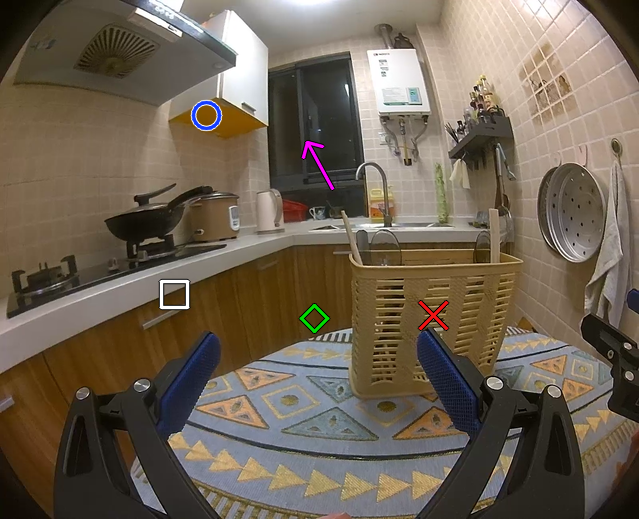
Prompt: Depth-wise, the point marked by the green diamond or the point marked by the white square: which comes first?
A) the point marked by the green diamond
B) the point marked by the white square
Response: B

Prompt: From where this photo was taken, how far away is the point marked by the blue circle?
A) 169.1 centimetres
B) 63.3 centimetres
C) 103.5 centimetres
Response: C

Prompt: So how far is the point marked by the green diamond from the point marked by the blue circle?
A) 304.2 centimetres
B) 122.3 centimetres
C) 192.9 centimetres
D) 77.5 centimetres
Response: B

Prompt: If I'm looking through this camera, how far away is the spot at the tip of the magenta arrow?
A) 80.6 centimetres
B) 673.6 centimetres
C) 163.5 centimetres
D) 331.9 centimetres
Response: C

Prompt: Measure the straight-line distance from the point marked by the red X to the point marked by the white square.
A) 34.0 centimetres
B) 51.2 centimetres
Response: B

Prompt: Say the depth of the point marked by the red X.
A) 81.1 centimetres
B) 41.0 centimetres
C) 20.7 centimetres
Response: C

